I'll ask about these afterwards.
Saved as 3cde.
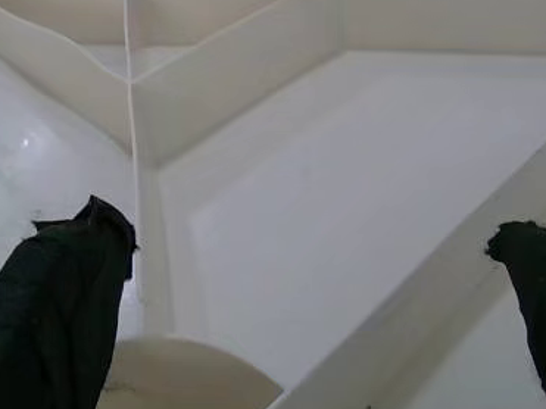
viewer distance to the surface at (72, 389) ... 8 centimetres
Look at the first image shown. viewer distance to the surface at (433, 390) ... 14 centimetres
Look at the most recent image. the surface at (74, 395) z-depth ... 8 centimetres
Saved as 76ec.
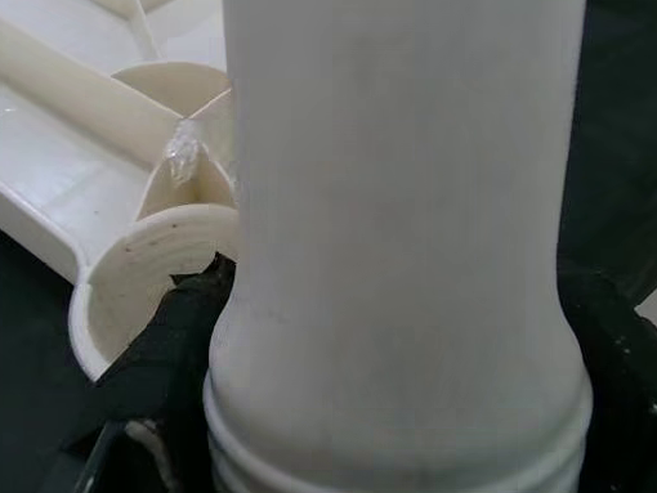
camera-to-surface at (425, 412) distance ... 6 centimetres
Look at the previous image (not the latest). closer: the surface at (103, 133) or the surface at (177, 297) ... The surface at (177, 297)
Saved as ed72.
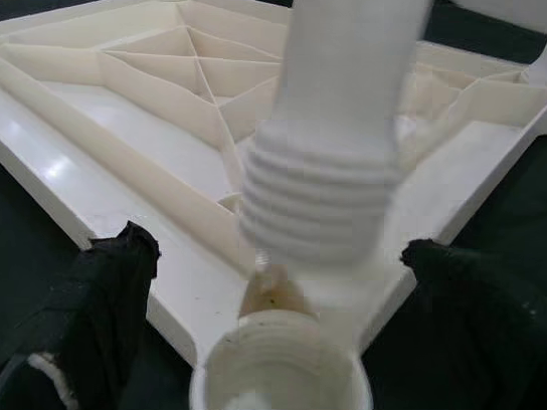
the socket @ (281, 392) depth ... 14 centimetres
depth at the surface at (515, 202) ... 24 centimetres
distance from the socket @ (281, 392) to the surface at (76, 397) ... 9 centimetres
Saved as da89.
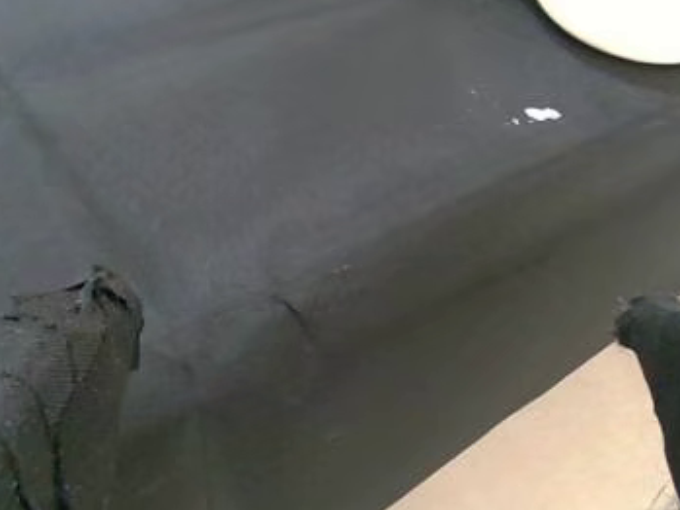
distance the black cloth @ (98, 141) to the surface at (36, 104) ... 2 centimetres
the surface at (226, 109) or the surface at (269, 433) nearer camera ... The surface at (269, 433)
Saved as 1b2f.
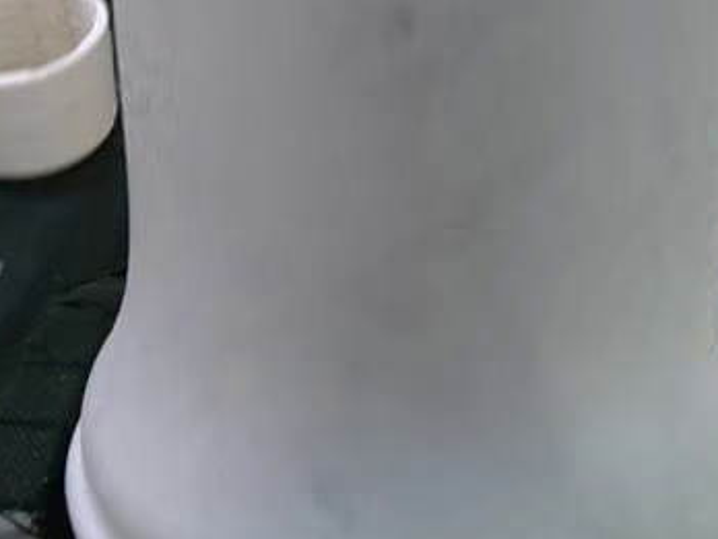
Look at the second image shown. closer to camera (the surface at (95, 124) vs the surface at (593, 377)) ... The surface at (593, 377)
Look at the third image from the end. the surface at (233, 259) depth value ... 19 centimetres
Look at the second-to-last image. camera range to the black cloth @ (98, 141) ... 19 centimetres
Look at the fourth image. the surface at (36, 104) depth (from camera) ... 19 centimetres
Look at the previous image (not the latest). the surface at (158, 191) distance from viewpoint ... 18 centimetres
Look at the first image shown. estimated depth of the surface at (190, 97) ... 22 centimetres
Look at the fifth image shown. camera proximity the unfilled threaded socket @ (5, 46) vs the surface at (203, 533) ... The surface at (203, 533)
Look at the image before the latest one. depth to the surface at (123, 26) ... 22 centimetres
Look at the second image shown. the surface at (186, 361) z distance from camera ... 6 centimetres
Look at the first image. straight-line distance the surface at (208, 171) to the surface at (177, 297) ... 6 centimetres
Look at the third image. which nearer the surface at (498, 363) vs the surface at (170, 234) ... The surface at (498, 363)
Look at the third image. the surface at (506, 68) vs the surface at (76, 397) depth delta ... 26 centimetres
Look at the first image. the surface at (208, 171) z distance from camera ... 21 centimetres
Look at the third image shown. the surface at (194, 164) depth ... 25 centimetres
